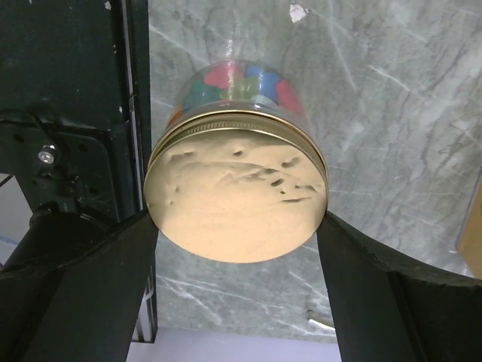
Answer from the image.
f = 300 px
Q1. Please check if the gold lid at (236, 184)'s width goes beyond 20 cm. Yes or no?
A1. No

